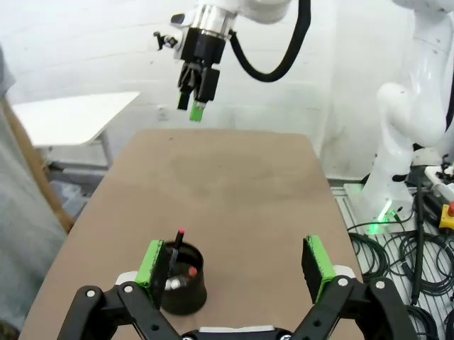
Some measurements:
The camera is 386 millimeters above the table.
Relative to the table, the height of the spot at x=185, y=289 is 87 millimeters.
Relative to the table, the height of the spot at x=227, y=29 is 355 millimeters.
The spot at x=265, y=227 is 0 millimeters above the table.
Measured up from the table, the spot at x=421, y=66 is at 334 millimeters.
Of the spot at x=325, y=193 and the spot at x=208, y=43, the spot at x=208, y=43 is higher.
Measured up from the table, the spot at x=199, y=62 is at 293 millimeters.
